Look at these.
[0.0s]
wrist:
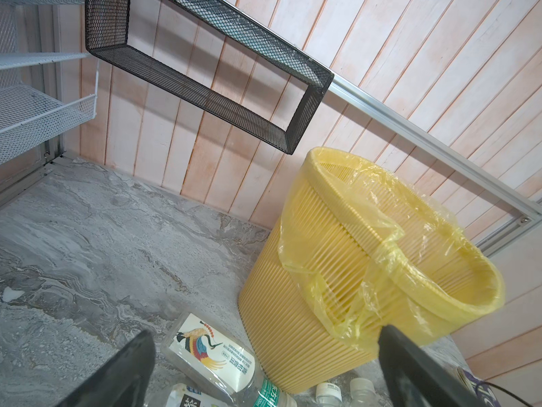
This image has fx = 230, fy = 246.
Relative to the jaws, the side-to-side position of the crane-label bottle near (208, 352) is eight centimetres to the left.
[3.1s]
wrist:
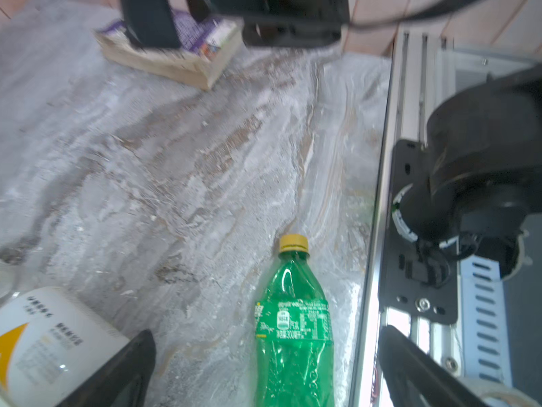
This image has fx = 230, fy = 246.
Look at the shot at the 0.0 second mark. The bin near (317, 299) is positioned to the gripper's right.
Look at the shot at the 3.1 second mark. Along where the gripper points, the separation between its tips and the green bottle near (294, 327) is seven centimetres.
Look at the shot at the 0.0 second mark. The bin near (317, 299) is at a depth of twenty-six centimetres.
